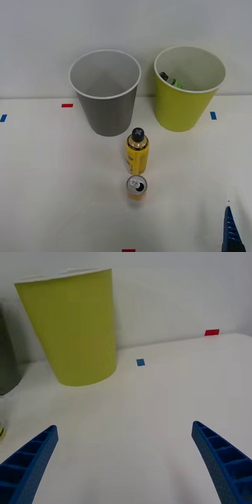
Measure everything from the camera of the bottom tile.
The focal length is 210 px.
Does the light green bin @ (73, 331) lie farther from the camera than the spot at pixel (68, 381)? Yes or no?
no

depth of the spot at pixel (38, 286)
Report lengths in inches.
about 13.4 in

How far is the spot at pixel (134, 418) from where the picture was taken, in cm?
about 36.0 cm

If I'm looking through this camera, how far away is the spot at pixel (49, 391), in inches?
about 18.3 in

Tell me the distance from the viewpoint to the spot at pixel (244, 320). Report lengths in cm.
about 61.8 cm

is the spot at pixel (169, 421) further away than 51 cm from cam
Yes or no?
no

